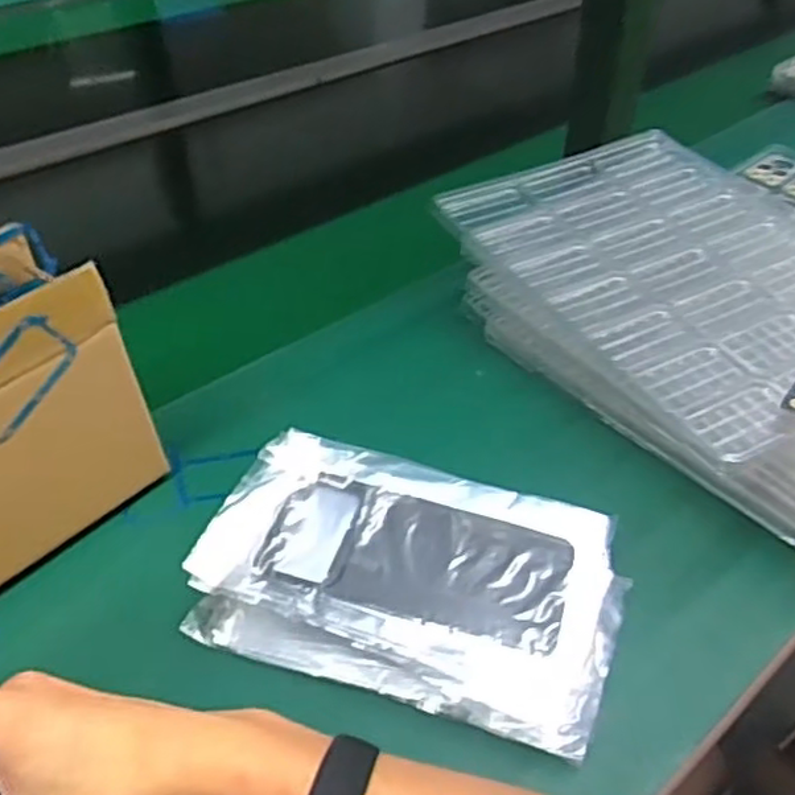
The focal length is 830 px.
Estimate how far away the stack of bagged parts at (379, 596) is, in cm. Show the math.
Opposite edges: (211, 519), (614, 650)
Real span ~ 22.4 cm
Span in pixels = sqrt((614 - 211)**2 + (650 - 519)**2) = 424 px
Distance = focal length * real span / span in pixels = 830 * 22.4 / 424 = 43.8 cm
